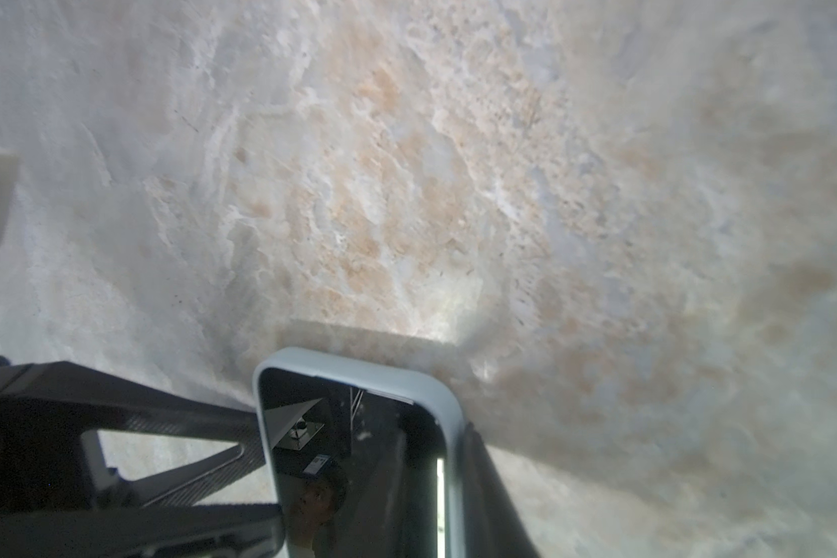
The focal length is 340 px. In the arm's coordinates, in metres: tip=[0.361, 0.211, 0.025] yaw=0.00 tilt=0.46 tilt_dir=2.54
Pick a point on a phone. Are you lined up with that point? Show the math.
Phone: pixel (363, 425)
Where the gripper would land: (429, 451)
Gap right in the image: about -0.020 m
Gap up in the image: about 0.003 m
Image right, in the arm's axes = (cos(yaw), sin(yaw)) = (cos(0.00), sin(0.00)) = (1.000, 0.000)
Image up, in the arm's axes = (-sin(yaw), cos(yaw)) = (0.000, 1.000)
Move = gap right * image right + gap up * image up = -0.020 * (1.000, 0.000) + 0.003 * (0.000, 1.000) = (-0.020, 0.003) m
New position = tip + move = (0.361, 0.211) + (-0.020, 0.003) = (0.341, 0.214) m
Distance to move = sqrt((-0.020)^2 + 0.003^2) = 0.02022 m
Lined up (within 0.02 m)? 0.02022 >= 0.02, so no
